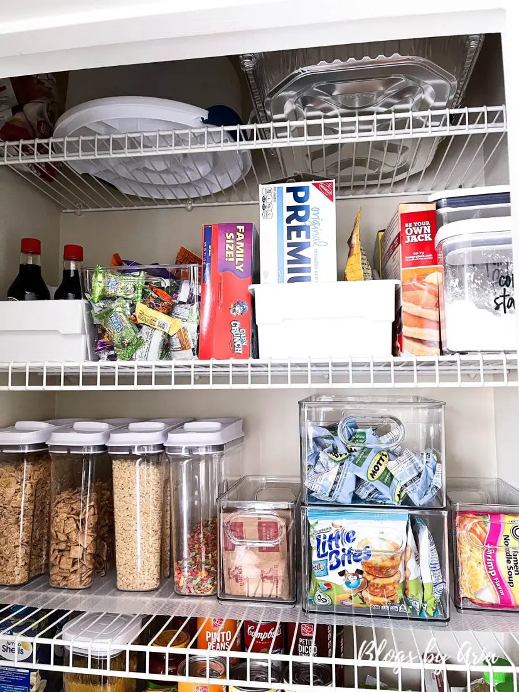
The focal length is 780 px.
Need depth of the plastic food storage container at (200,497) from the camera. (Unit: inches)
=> 45.3 inches
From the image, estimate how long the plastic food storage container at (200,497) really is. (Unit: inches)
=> 10.2 inches
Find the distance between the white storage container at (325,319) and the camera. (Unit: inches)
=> 42.8 inches
